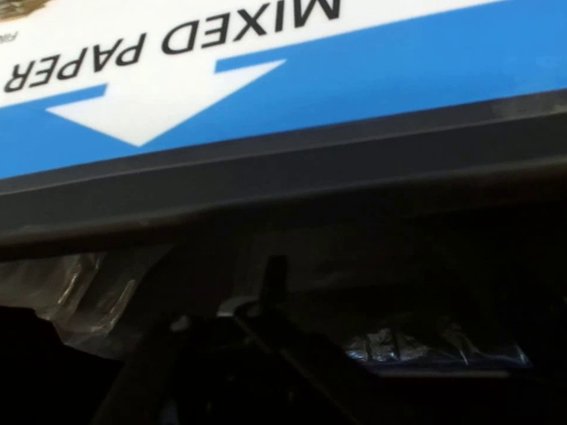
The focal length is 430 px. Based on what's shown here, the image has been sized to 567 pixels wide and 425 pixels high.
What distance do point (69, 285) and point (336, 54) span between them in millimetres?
244

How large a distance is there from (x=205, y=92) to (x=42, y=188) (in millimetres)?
65

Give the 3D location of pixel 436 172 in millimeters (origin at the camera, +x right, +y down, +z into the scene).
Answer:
(40, -11, 111)

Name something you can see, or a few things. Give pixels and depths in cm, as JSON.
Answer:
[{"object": "sign", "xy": [310, 77], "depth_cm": 13.9}]

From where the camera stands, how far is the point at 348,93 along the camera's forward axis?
13.1cm

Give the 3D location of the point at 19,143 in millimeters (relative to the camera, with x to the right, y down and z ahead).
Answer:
(-99, -26, 169)

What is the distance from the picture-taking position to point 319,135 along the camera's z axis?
0.127 m

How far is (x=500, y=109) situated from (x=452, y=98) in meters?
0.013

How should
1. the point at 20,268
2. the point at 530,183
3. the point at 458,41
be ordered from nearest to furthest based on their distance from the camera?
the point at 530,183
the point at 458,41
the point at 20,268

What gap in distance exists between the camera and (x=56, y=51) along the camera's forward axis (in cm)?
19.4

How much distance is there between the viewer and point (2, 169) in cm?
16.5

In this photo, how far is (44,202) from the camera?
15.1 centimetres

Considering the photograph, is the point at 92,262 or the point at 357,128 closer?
the point at 357,128

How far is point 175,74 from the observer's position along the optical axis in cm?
16.0

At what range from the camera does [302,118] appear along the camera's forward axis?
13.2 cm

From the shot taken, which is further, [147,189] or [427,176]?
[147,189]

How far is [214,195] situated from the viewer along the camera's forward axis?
0.426 feet

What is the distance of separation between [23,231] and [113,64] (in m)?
0.072
